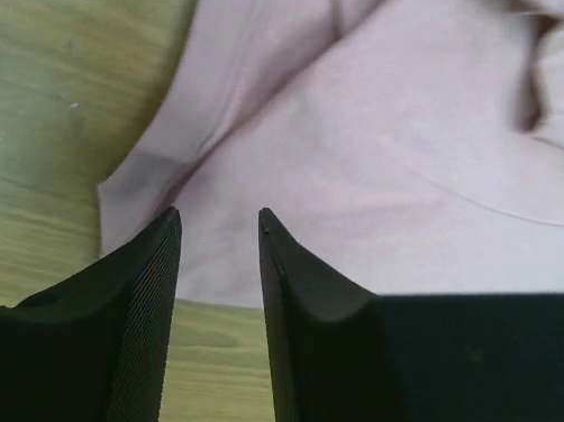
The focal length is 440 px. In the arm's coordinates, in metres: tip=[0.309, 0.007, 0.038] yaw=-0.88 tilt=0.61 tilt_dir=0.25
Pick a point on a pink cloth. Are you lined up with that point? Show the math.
Pink cloth: at (348, 97)
Spot straight below the gripper: (198, 186)
Error right in the image ≈ 0.064 m
Error up in the image ≈ 0.032 m
Image right, in the arm's axes = (cos(yaw), sin(yaw)) = (cos(-0.88), sin(-0.88)) = (0.637, -0.771)
Image up, in the arm's axes = (-sin(yaw), cos(yaw)) = (0.771, 0.637)
Move = error right × image right + error up × image up = 0.064 × (0.637, -0.771) + 0.032 × (0.771, 0.637) = (0.065, -0.029) m
Goal = tip + move = (0.309, 0.007) + (0.065, -0.029) = (0.374, -0.022) m
Length of the move = √(0.065² + (-0.029)²) = 0.071 m
Lined up (within 0.02 m)? 0.071 ≥ 0.02, so no
